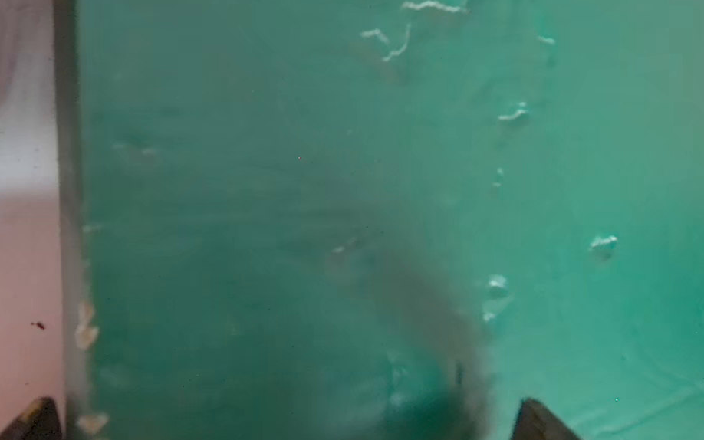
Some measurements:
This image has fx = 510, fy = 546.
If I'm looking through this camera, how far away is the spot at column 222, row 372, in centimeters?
8.6 cm
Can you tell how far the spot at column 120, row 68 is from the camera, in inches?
2.8 in
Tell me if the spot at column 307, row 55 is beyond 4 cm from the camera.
yes
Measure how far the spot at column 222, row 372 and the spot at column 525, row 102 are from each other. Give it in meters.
0.083 m
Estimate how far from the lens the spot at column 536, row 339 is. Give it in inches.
4.9 in
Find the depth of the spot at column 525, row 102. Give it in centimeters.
11.9 cm
